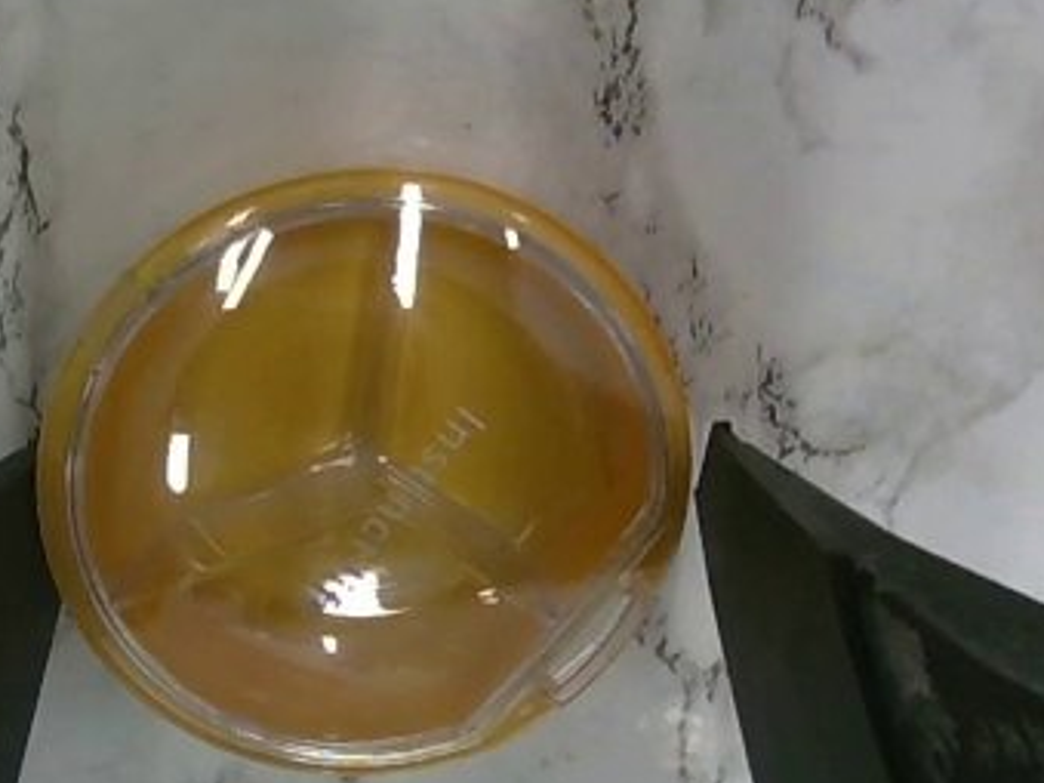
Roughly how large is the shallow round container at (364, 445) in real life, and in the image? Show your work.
Real span ≈ 7.7 cm
Edges: (41, 470), (688, 470)
Span in pixels = 688 - 41 = 647 px
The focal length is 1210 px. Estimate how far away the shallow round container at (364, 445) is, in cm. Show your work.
Distance from the camera = focal length * real span / span in pixels = 1210 * 7.7 / 647 = 14.4 cm
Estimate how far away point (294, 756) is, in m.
0.15
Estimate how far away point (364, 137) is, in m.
0.15
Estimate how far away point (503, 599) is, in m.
0.15
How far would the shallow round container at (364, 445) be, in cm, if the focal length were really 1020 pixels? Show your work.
Distance from the camera = focal length * real span / span in pixels = 1020 * 7.7 / 647 = 12.1 cm
